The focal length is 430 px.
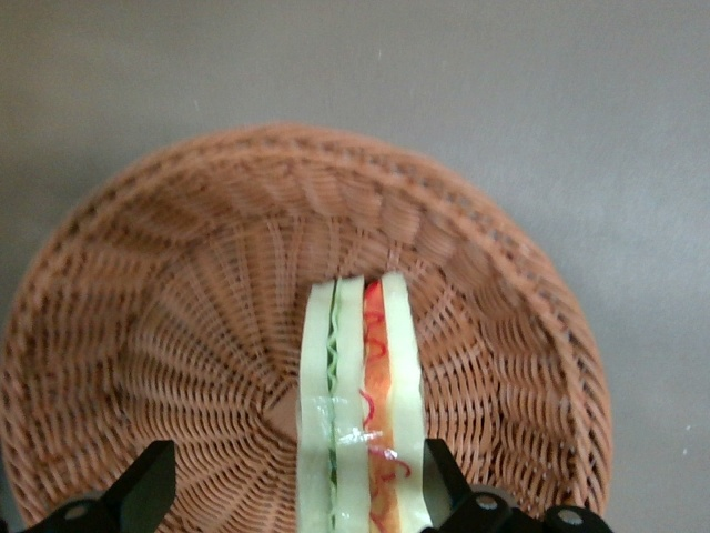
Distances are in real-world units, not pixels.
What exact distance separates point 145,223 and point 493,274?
164 mm

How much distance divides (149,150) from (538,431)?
9.92 inches

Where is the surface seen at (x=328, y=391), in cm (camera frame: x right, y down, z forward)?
(-1.1, 4.5, 16.3)

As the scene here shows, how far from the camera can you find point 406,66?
0.22 meters

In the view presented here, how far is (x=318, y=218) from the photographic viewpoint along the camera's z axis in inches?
8.75

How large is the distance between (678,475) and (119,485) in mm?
269

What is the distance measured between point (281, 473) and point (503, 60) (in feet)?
0.82

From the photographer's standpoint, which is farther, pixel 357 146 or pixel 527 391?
pixel 527 391

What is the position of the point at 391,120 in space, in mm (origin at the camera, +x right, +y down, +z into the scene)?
(17, -79, 225)

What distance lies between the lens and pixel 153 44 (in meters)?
0.23

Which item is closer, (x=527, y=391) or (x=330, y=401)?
(x=330, y=401)

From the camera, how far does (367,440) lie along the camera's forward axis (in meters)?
0.15

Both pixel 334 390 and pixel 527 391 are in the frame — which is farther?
pixel 527 391

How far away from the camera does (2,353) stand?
20.6cm

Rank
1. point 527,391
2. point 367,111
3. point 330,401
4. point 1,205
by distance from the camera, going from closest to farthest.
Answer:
point 330,401 → point 527,391 → point 367,111 → point 1,205

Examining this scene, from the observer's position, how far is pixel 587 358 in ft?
0.57

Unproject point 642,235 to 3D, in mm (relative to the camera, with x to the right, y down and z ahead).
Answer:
(145, -18, 218)

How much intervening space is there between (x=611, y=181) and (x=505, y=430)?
139 mm

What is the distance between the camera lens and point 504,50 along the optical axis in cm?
21.5

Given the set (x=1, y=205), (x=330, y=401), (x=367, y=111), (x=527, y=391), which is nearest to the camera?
(x=330, y=401)

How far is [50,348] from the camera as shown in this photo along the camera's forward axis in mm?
217

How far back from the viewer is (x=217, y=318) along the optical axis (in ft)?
0.76

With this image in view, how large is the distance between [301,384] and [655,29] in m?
0.23
